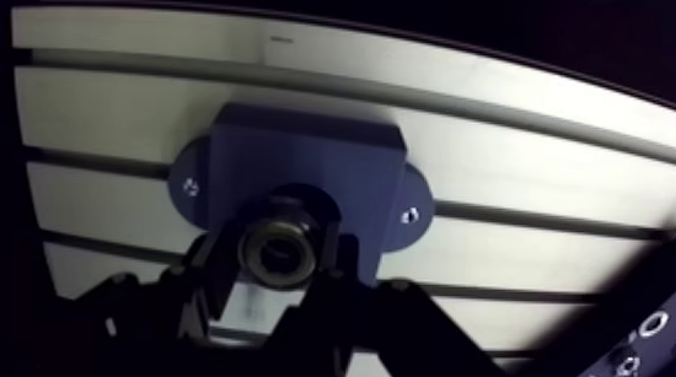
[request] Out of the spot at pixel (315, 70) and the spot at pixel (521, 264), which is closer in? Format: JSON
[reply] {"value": "spot at pixel (315, 70)"}
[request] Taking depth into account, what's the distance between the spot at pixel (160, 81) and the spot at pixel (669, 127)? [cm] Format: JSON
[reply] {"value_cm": 24.6}
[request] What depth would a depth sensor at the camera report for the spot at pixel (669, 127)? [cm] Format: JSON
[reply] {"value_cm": 19.7}
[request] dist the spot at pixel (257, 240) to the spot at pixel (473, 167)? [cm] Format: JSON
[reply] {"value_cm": 10.3}
